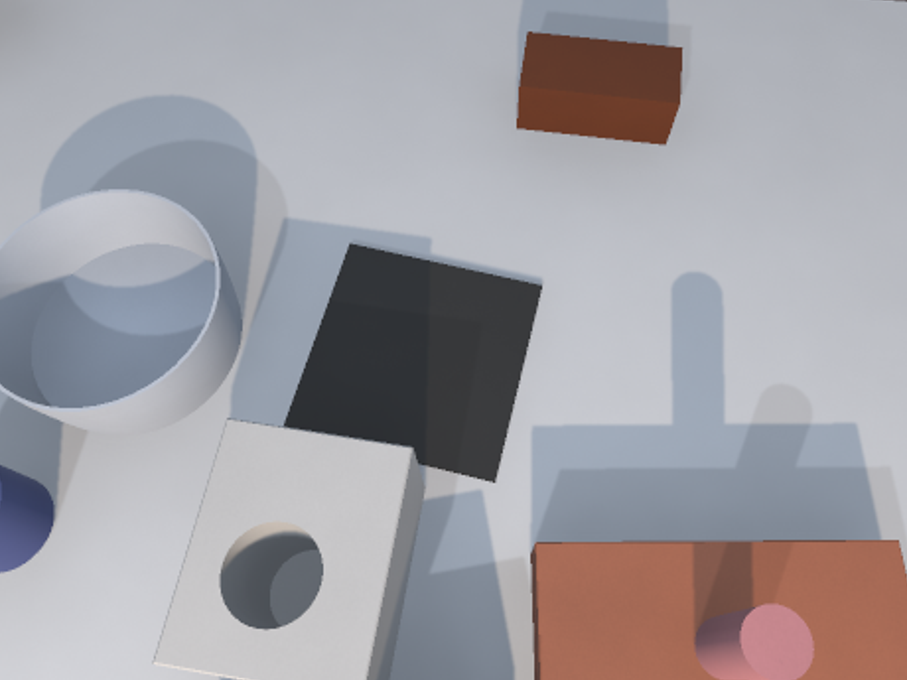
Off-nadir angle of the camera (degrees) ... 23
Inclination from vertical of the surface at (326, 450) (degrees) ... 90
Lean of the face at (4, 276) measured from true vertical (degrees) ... 3
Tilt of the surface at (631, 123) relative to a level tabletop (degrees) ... 90
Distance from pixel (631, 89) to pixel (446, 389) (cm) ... 12.9
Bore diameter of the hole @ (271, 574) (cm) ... 2.5
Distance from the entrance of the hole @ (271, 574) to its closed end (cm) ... 5.0
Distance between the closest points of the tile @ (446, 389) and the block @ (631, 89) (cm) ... 6.7
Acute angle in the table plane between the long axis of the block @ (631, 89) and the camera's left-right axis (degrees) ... 9
